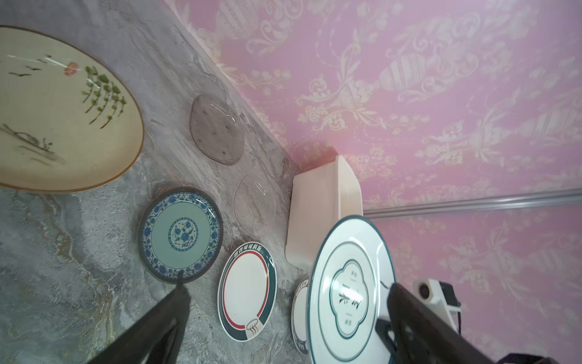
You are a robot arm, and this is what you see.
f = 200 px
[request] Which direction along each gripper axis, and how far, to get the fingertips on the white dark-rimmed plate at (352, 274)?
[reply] right by 8.2 cm / down by 12.6 cm / forward by 11.4 cm
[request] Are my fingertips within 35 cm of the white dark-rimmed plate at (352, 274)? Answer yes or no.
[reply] yes
